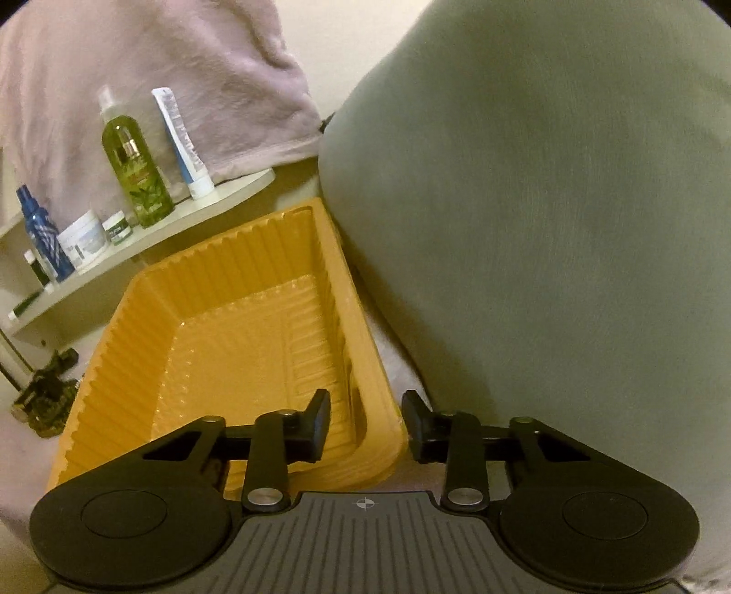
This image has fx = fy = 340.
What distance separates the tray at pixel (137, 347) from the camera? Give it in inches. 10 inches.
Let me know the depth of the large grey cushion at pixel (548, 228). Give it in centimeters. I'd say 10 centimeters.
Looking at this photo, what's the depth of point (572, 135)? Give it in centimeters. Depth: 8 centimeters.
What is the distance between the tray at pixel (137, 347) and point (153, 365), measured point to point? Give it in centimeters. My estimate is 2 centimeters.
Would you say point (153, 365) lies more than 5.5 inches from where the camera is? Yes
